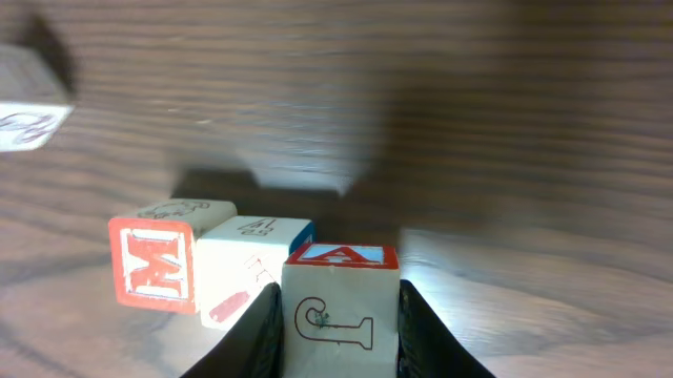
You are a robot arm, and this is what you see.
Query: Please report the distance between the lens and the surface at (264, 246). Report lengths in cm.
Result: 10.2
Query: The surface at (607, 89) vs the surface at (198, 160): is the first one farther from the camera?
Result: No
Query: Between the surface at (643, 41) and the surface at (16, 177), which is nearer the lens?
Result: surface at (643, 41)
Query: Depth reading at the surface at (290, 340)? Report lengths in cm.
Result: 8.3
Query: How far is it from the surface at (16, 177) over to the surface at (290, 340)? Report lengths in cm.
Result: 15.4
